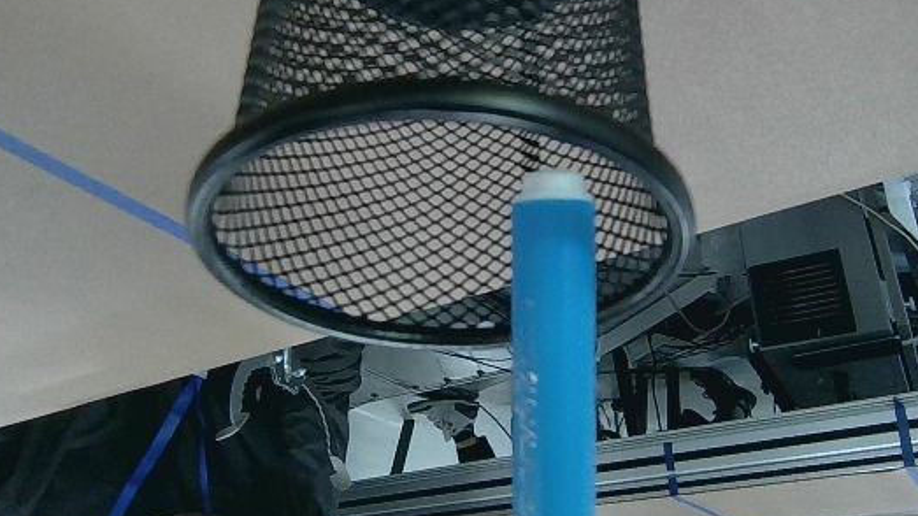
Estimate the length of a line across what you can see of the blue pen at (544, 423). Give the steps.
Physical size ≈ 1.3 cm
Edge pixels: (511, 423), (594, 423)
Size in the image = 594 - 511 = 83 px
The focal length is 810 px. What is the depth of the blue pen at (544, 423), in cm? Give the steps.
Distance = focal length · physical size / size in the image = 810 · 1.3 / 83 = 12.7 cm
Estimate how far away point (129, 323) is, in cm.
42.2
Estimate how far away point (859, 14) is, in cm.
22.7
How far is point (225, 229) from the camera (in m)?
0.149
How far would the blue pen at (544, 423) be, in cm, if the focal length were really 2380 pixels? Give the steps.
Distance = focal length · physical size / size in the image = 2380 · 1.3 / 83 = 37.3 cm
